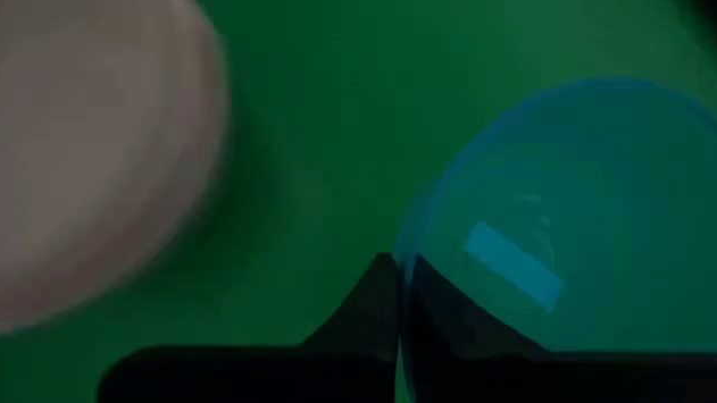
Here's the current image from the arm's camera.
**Question:** Find the depth of the surface at x=630, y=44.
**Answer:** 25.1 cm

**Question:** How far does the camera sit from the surface at x=641, y=47?
**Answer:** 25.1 cm

**Question:** depth of the surface at x=478, y=321
**Answer:** 6.5 cm

**Question:** ok so the surface at x=450, y=294 and the surface at x=649, y=265, which one is further away from the camera in this shot
**Answer:** The surface at x=649, y=265

